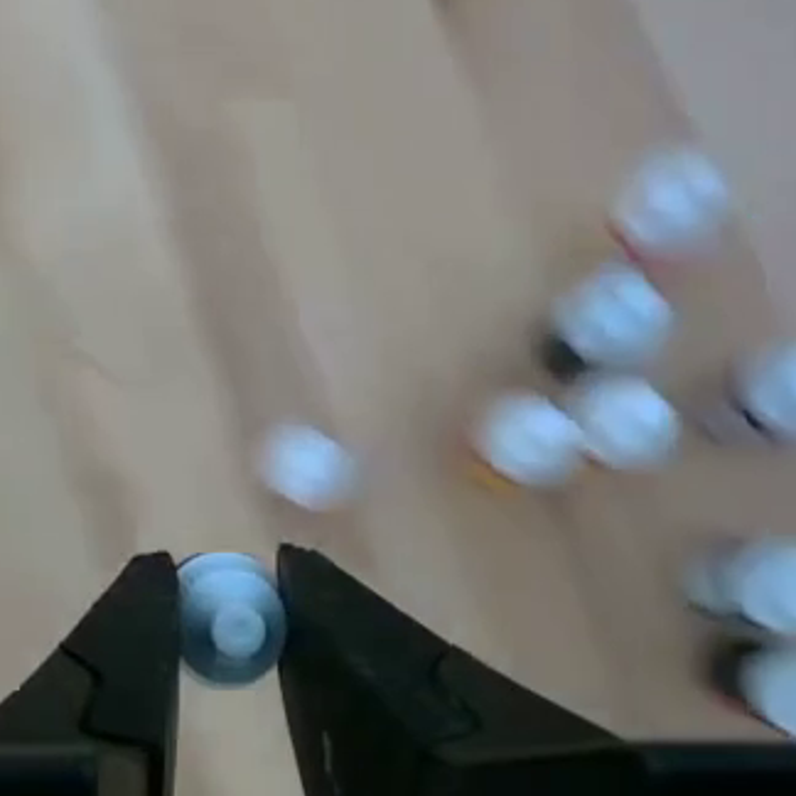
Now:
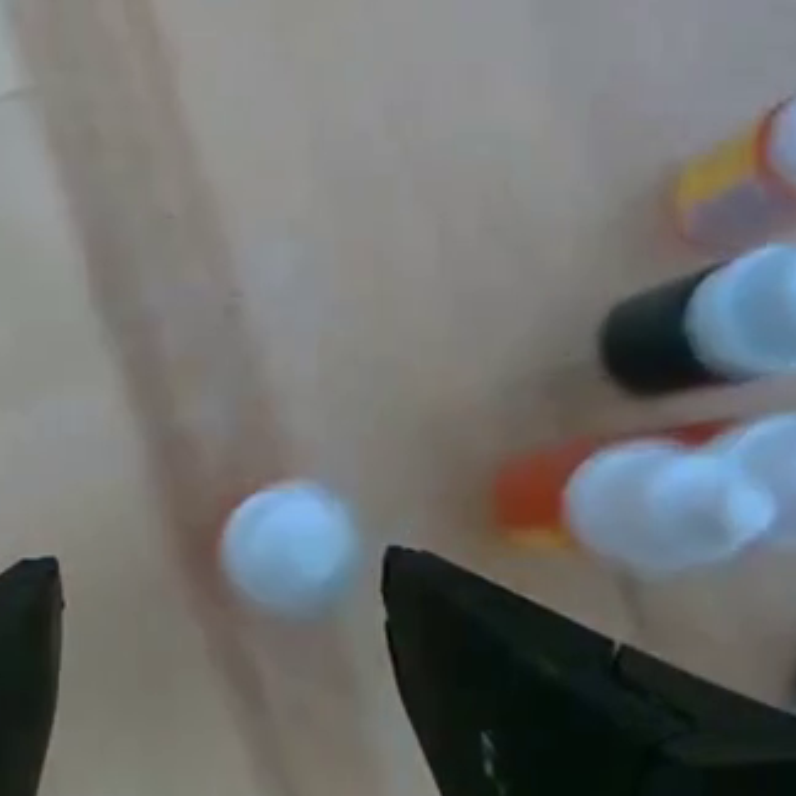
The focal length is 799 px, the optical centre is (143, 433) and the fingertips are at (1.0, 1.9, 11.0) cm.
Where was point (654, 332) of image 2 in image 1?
[550, 334]
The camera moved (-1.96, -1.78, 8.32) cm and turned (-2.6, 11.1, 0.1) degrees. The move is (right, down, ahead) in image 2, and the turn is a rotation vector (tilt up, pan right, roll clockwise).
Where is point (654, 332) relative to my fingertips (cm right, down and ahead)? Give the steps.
Match in image 1: (550, 334)
Lens distortion: small
Without the rotation = (550, 334) rotated by (2.6, -11.1, -0.1) degrees = (372, 305)
Disparity in x = 372 - 654 = -282 px
Pixels from centre = 372 - 143 = 229 px
Depth = (focal length * move right - pixels from centre * move ahead) / disparity = (799 * (-1.96) - 229 * 8.32) / (-282) = (-1566.04 - 1905.28) / (-282) = -3471.32 / (-282) = 12.3 cm
Right of the camera = (x - centre x) * depth / focal length = (654 - 143) * 12.3 / 799 = 7.9 cm
Down from the camera = (y - centre y) * depth / focal length = (332 - 433) * 12.3 / 799 = -1.6 cm
From the fingertips = (right, down, depth) - fingertips = (7.9, -1.6, 12.3) - (1.0, 1.9, 11.0) = (6.9, -3.5, 1.3) cm
Is that point where the fingertips would close? no
